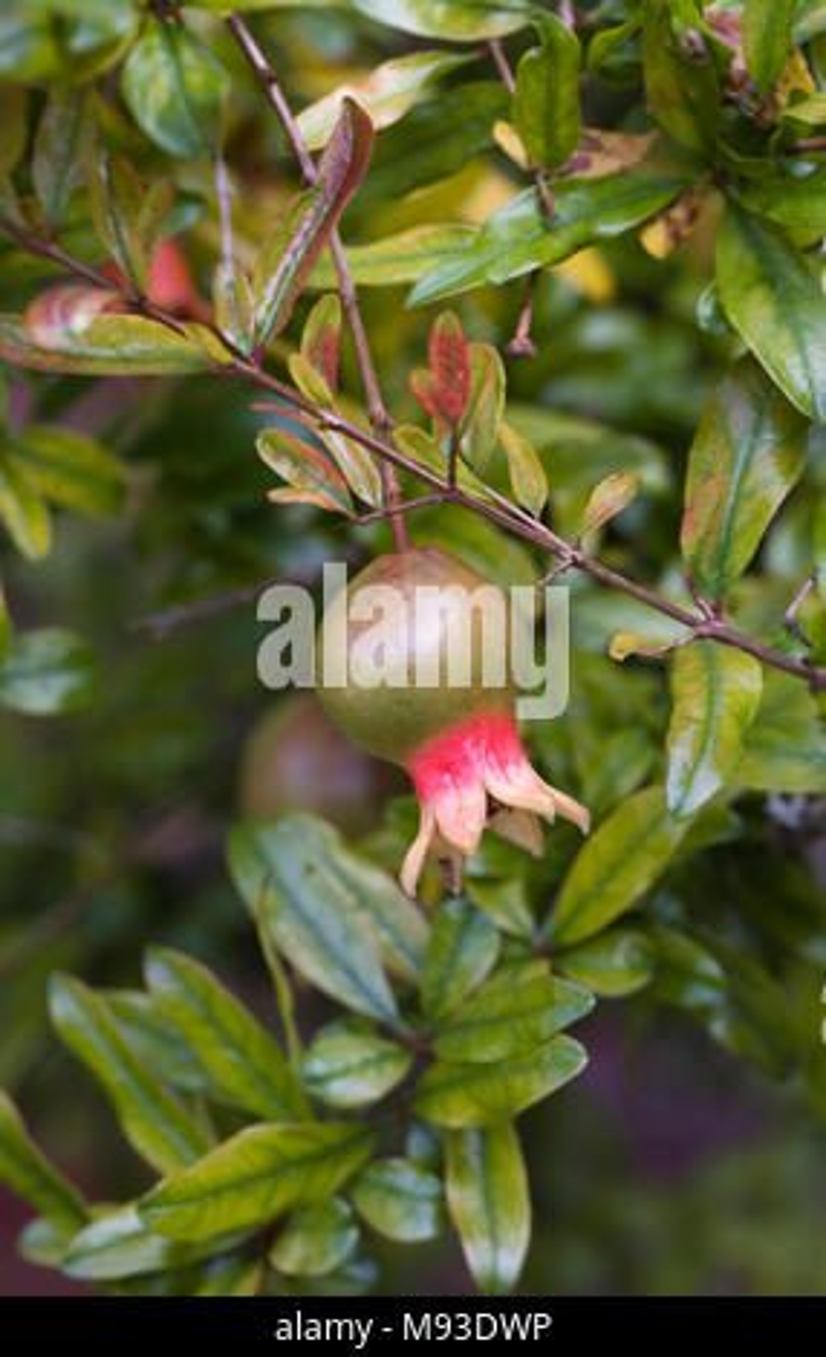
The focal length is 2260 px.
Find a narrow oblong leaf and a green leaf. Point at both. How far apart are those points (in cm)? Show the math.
Narrow oblong leaf: pixel (310, 220), depth ≈ 41.5 cm
Green leaf: pixel (547, 238), depth ≈ 44.7 cm
Offset in the image plane ≈ 4.5 cm
Depth offset = 44.7 − 41.5 = 3.2 cm
Distance = √(offset in the image plane² + depth offset²) = √(4.5² + 3.2²) = 5.5 cm
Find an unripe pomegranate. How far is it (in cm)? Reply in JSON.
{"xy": [437, 703], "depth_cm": 42.6}
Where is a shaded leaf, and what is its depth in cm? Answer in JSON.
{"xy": [255, 1179], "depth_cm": 46.9}
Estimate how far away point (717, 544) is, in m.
0.448
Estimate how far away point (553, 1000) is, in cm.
45.1
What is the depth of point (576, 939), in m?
0.486
